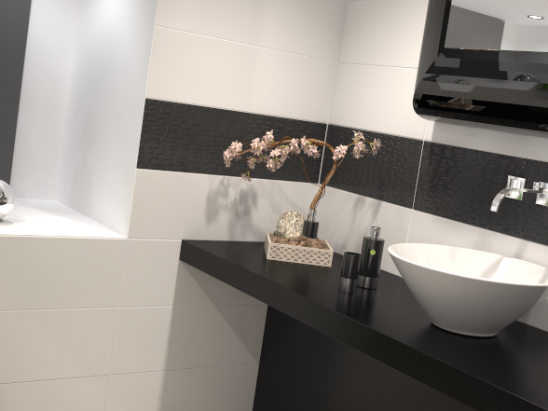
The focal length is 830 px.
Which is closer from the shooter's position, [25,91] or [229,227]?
[229,227]

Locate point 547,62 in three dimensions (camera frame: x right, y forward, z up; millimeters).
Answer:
(829, 2438, 433)

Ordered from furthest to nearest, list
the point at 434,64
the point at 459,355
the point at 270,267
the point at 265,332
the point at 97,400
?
the point at 265,332
the point at 97,400
the point at 270,267
the point at 434,64
the point at 459,355

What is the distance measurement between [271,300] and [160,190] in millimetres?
764

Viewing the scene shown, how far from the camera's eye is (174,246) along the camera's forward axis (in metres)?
3.46

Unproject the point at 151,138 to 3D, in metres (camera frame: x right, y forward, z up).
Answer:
(-0.48, 3.31, 0.27)

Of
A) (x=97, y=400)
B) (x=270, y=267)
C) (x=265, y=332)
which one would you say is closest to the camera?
(x=270, y=267)

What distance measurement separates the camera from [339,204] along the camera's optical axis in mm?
3664

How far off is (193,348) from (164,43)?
1.29m

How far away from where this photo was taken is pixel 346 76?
145 inches

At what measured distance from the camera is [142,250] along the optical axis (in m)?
3.38

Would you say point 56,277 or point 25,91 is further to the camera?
point 25,91

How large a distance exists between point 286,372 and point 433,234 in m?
0.95

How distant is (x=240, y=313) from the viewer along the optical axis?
12.1 feet

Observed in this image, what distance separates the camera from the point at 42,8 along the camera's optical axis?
384cm

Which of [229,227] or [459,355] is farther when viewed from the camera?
[229,227]

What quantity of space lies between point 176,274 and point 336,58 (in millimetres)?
1198

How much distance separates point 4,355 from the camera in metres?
3.16

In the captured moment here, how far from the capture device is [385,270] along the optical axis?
3388 millimetres

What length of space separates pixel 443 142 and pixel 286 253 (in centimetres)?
76

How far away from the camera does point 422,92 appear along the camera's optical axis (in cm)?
294

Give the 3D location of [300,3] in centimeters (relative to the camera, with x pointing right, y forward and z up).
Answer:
(12, 357, 88)

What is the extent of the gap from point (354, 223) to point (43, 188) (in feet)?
4.91
